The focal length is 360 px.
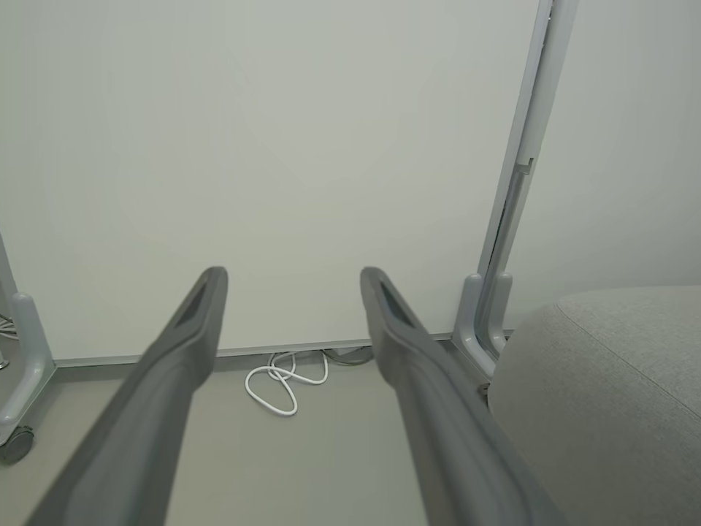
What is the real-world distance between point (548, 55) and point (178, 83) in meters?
0.67

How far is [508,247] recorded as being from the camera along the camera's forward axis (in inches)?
33.19

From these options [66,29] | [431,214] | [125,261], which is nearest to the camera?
[66,29]

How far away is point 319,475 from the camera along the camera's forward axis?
0.63 metres

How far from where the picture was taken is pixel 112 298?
66.1 cm

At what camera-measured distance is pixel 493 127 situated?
2.335ft

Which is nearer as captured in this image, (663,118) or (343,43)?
(343,43)

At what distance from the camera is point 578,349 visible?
49.9 centimetres

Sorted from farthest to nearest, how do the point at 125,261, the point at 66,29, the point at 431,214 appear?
the point at 431,214, the point at 125,261, the point at 66,29

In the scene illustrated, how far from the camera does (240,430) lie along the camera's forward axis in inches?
27.00

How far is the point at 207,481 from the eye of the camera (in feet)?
1.92

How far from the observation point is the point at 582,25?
0.66 metres

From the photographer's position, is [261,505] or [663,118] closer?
[261,505]

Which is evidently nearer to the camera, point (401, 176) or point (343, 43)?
point (343, 43)

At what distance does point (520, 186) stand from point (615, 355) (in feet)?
1.38

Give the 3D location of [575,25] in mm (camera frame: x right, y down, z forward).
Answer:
(408, -432, 659)

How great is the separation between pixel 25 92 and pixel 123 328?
1.519ft

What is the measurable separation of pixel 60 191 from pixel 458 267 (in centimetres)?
81.0

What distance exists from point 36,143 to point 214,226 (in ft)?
1.06

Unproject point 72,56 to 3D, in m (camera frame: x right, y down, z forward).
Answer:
(-0.428, -0.321, 0.481)

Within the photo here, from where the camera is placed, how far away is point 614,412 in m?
0.43

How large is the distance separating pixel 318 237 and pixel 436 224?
0.825 ft

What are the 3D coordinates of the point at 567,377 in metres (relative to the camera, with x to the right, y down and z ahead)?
(0.283, 0.149, 0.497)
